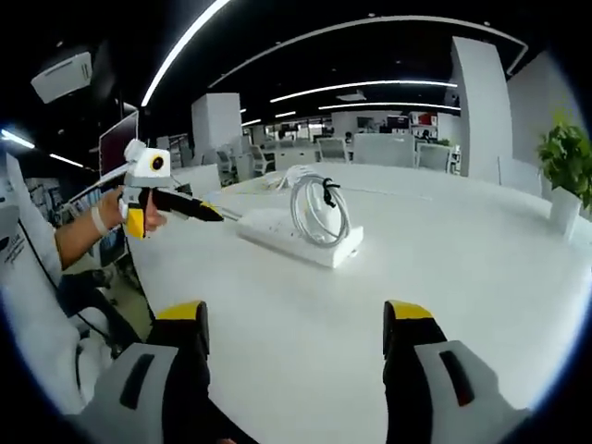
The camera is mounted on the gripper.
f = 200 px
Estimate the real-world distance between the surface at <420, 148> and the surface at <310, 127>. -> 3.830m
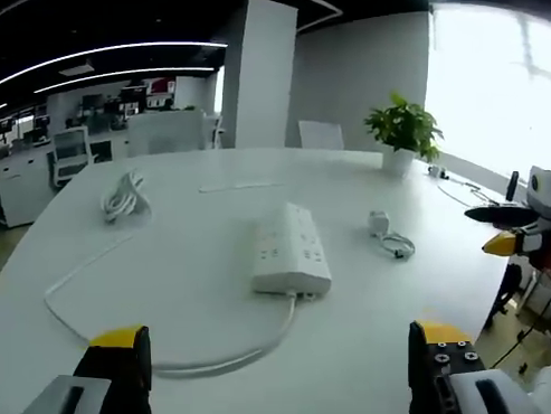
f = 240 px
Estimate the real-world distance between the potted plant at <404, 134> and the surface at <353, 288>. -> 0.796m
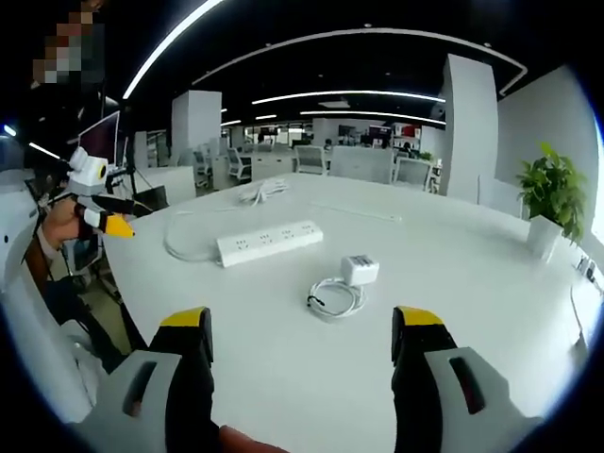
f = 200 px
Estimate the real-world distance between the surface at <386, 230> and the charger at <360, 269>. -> 0.241m
